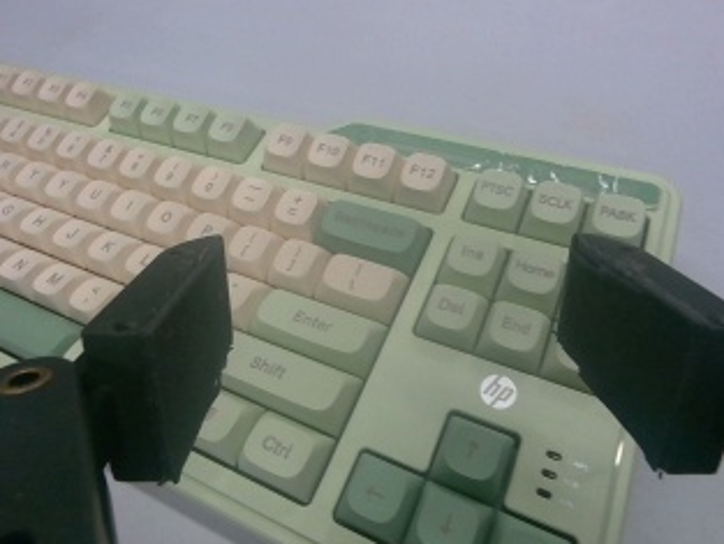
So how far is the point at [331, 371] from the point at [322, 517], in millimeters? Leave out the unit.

38

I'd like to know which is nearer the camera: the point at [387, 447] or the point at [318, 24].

point at [387, 447]

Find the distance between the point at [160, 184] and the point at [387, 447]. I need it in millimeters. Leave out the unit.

133

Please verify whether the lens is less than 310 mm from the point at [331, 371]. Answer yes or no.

Yes

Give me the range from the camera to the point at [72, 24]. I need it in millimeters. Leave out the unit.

363

